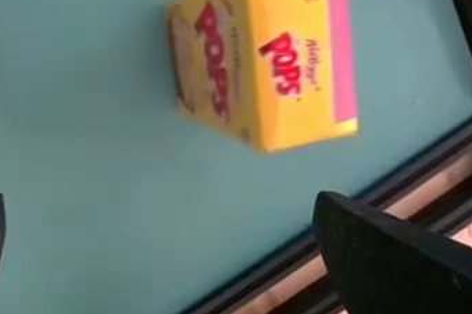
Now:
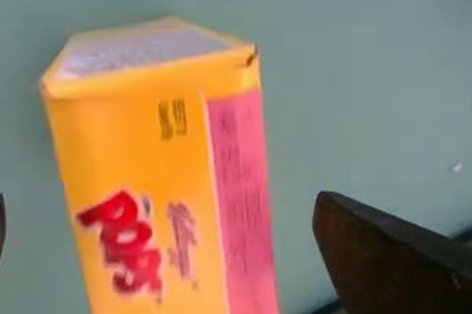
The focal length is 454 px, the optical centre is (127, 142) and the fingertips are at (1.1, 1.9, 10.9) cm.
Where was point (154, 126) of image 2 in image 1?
out of view
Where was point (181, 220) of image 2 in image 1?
[312, 49]
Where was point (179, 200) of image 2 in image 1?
[312, 37]
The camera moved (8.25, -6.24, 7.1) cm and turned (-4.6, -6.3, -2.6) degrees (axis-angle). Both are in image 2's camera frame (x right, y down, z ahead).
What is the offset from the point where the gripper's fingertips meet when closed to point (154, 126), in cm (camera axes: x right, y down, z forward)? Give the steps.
Same point in image 1: out of view, so can't triangulate
Estimated depth ≈ 8.8 cm
Right of the camera = (x - centre x) · depth / focal length = (154 - 127) · 8.8 / 454 = 0.5 cm
Down from the camera = (y - centre y) · depth / focal length = (126 - 142) · 8.8 / 454 = -0.3 cm
Offset = (right, down, depth) - fingertips = (0.5, -0.3, 8.8) - (1.1, 1.9, 10.9) = (-0.6, -2.2, -2.1) cm
Between the fingers? no
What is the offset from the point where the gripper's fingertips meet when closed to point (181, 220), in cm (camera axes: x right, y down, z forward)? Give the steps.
Same point in image 1: (312, 49)
Lens distortion: small
Corrected for the turn = (312, 49) rotated by (4.6, 6.3, 2.6) degrees = (383, 14)
Parallax in y = 14 - 220 = -206 px
Pixels from centre = 14 - 142 = -128 px
Depth = (focal length · move down - pixels from centre · move ahead) / parallax = (454 · (-6.24) - (-128) · 7.1) / (-206) = (-2832.96 - (-908.8)) / (-206) = -1924.16 / (-206) = 9.3 cm
Right of the camera = (x - centre x) · depth / focal length = (181 - 127) · 9.3 / 454 = 1.1 cm
Down from the camera = (y - centre y) · depth / focal length = (220 - 142) · 9.3 / 454 = 1.6 cm
Offset = (right, down, depth) - fingertips = (1.1, 1.6, 9.3) - (1.1, 1.9, 10.9) = (0.0, -0.3, -1.6) cm
Between the fingers? yes
